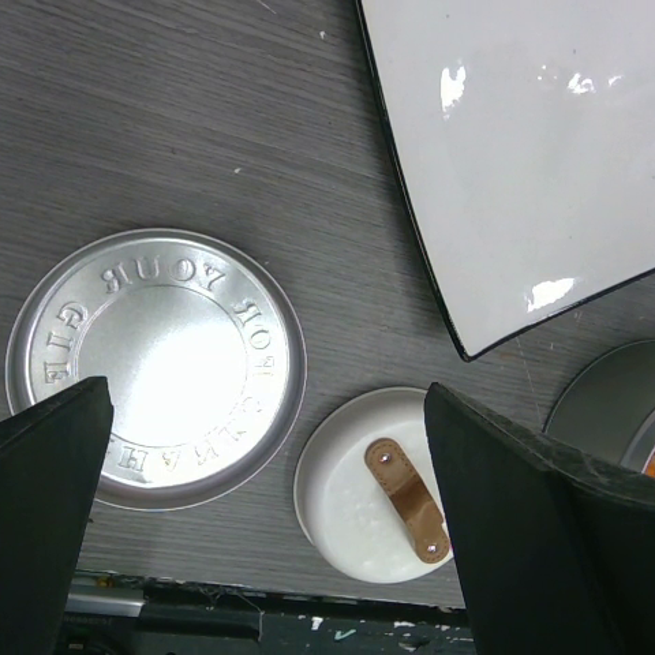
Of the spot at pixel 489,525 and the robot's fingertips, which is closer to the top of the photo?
The robot's fingertips.
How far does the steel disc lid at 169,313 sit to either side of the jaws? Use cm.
4.8 cm left.
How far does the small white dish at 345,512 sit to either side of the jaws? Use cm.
3.9 cm right.
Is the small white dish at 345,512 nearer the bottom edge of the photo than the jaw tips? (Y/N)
Y.
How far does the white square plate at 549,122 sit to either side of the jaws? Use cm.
13.9 cm right.
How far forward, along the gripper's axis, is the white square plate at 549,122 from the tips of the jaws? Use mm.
Approx. 168 mm.
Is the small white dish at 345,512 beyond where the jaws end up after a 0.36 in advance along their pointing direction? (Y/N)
Y.
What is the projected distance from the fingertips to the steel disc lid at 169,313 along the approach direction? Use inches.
Approx. 3.4 in.
